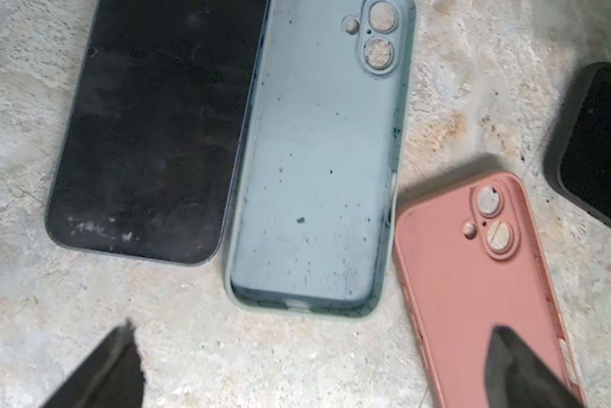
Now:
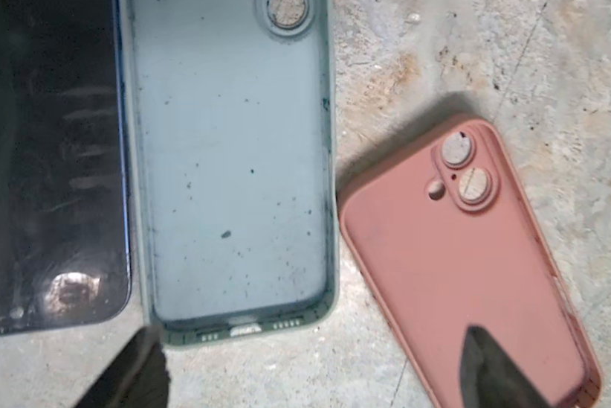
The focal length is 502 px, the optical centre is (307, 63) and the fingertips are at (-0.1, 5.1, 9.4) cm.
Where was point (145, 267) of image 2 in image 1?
[233, 229]
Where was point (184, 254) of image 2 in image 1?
[264, 228]
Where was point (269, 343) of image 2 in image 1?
[314, 334]
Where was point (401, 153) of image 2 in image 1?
[446, 188]
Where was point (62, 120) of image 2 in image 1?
[207, 86]
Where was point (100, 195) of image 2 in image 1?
[219, 153]
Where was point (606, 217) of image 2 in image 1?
[604, 298]
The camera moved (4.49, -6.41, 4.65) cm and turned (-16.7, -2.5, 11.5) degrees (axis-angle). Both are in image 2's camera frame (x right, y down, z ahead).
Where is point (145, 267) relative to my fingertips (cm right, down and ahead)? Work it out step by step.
Match in image 1: (233, 229)
Lens distortion: small
Without the rotation = (233, 229) rotated by (16.7, 2.5, -11.5) degrees = (277, 86)
Shift in y = 86 - 267 = -181 px
Pixels from centre = 86 - 63 = 23 px
Depth = (focal length * move down - pixels from centre * move ahead) / shift = (502 * (-6.41) - 23 * 4.65) / (-181) = (-3217.82 - 106.95) / (-181) = -3324.77 / (-181) = 18.4 cm
Right of the camera ~ -6.0 cm
Down from the camera ~ 7.0 cm
From the fingertips = (right, down, depth) - fingertips = (-6.0, 7.0, 18.4) - (-0.1, 5.1, 9.4) = (-5.9, 1.9, 9.0) cm
Between the fingers? no
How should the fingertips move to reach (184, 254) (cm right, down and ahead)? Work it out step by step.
Match in image 1: (264, 228)
Lens distortion: small
Without the rotation = (264, 228) rotated by (16.7, 2.5, -11.5) degrees = (305, 80)
Shift in y = 80 - 254 = -174 px
Pixels from centre = 80 - 63 = 17 px
Depth = (focal length * move down - pixels from centre * move ahead) / shift = (502 * (-6.41) - 17 * 4.65) / (-174) = (-3217.82 - 79.05) / (-174) = -3296.87 / (-174) = 18.9 cm
Right of the camera ~ -4.7 cm
Down from the camera ~ 6.7 cm
From the fingertips = (right, down, depth) - fingertips = (-4.7, 6.7, 18.9) - (-0.1, 5.1, 9.4) = (-4.6, 1.6, 9.5) cm
Between the fingers? no
